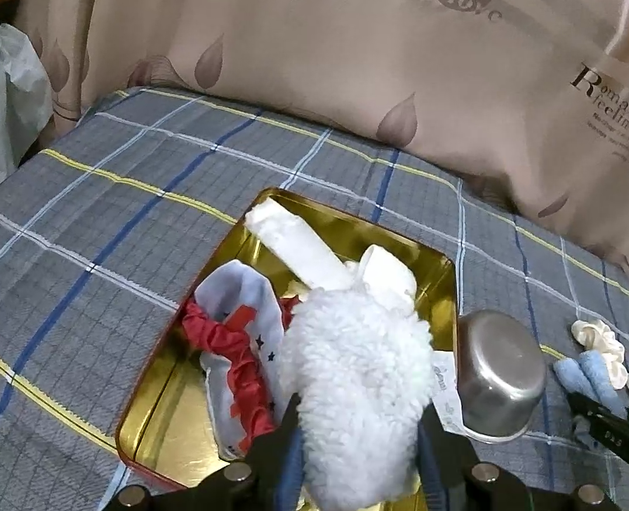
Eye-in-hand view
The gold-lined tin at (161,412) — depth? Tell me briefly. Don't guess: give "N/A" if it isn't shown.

About 189 mm from the camera.

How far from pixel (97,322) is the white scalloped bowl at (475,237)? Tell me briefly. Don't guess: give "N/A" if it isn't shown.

N/A

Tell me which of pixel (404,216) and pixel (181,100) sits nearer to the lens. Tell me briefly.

Pixel (404,216) is closest.

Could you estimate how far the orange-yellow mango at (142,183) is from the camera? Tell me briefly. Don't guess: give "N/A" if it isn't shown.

N/A

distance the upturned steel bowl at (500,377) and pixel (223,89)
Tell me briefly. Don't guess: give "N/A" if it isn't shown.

They're about 504 mm apart.

